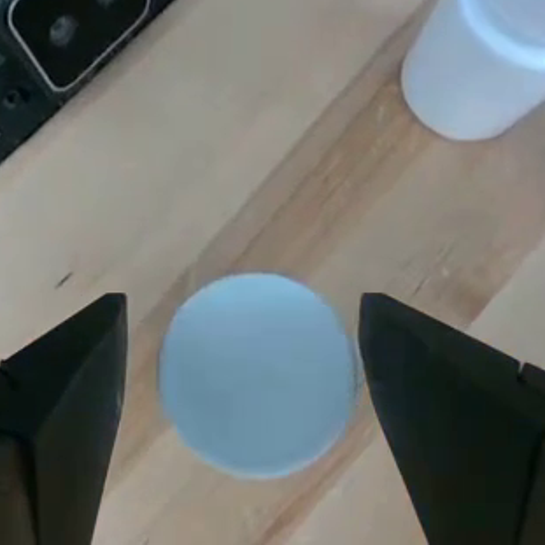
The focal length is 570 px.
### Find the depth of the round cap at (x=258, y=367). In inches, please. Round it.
4 inches

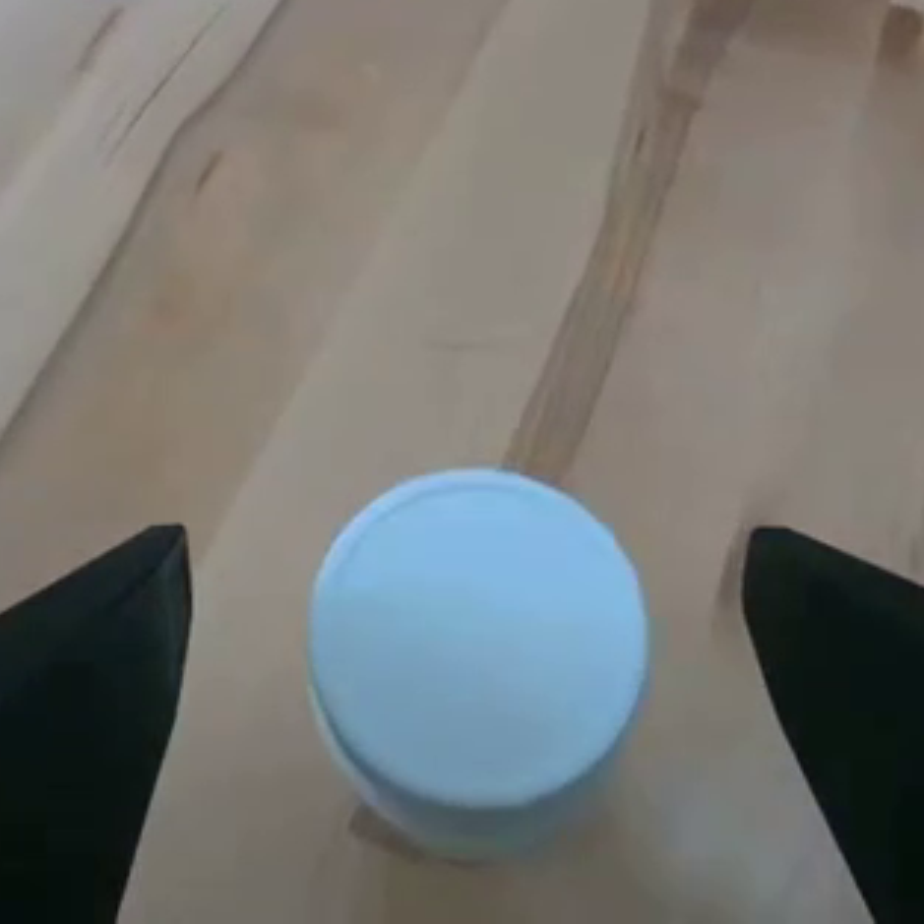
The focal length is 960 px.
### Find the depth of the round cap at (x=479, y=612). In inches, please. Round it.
4 inches

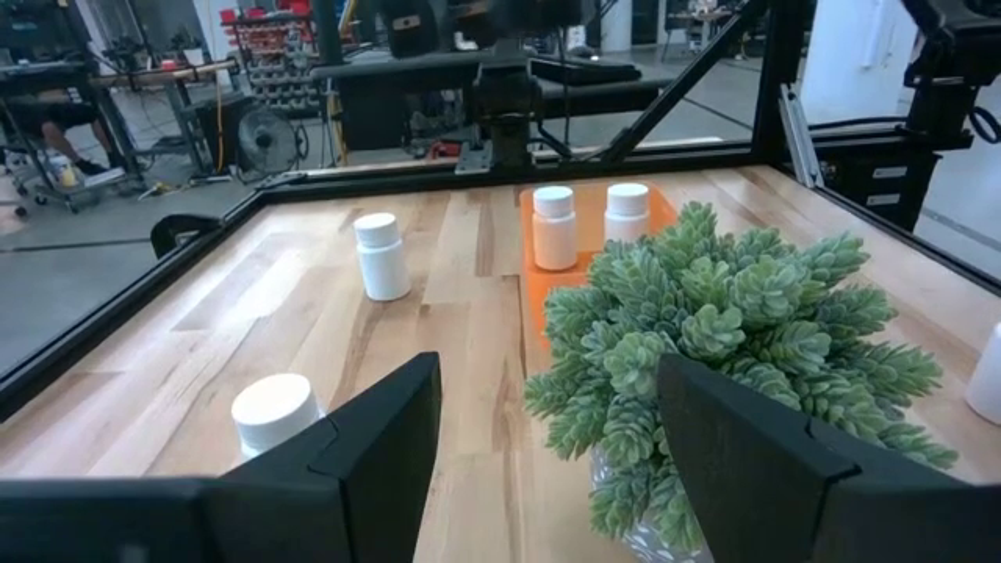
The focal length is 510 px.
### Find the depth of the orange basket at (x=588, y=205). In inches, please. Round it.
20 inches

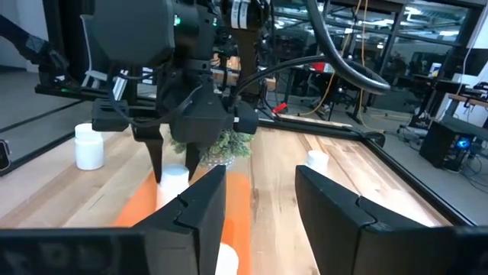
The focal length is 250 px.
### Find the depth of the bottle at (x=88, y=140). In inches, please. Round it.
16 inches

